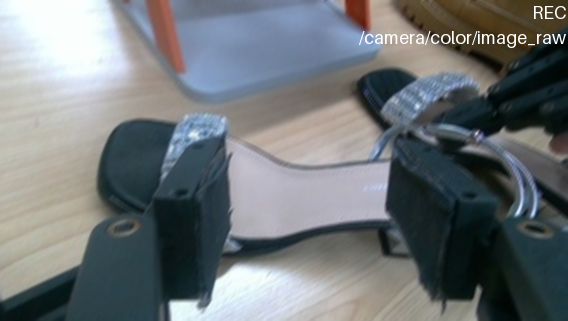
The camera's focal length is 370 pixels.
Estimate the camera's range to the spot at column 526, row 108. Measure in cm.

22.0 centimeters

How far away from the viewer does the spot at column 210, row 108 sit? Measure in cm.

29.5 centimeters

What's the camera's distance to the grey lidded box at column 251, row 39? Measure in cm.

35.7 centimeters

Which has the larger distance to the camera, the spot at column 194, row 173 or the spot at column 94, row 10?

the spot at column 94, row 10

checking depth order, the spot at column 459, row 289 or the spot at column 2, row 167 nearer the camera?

the spot at column 459, row 289

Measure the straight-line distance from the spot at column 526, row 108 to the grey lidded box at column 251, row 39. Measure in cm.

24.1 centimeters

